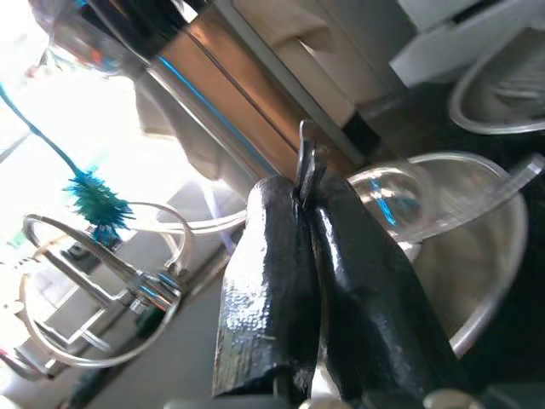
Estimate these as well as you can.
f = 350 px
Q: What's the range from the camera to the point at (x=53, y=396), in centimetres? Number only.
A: 56.2
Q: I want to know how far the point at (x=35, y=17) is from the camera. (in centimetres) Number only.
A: 39.6
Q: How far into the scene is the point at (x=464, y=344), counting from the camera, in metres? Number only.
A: 0.145
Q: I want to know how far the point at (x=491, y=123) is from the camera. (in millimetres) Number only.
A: 226
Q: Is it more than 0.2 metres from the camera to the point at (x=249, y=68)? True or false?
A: true
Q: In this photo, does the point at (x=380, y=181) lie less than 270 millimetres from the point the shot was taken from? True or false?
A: true
